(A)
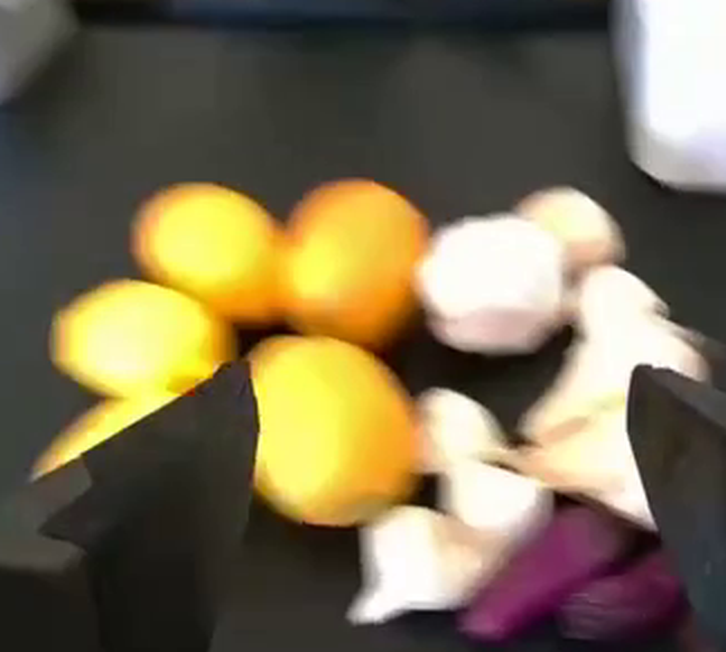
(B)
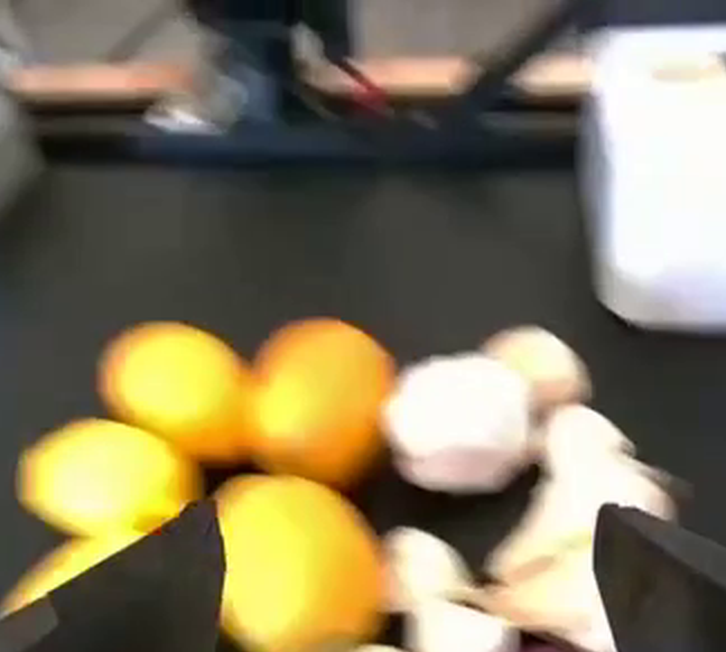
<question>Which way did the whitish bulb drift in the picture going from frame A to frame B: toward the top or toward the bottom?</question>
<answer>toward the bottom</answer>
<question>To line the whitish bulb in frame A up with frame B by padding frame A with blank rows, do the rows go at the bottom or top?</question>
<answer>top</answer>
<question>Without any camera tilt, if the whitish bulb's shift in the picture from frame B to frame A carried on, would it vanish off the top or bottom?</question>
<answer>top</answer>
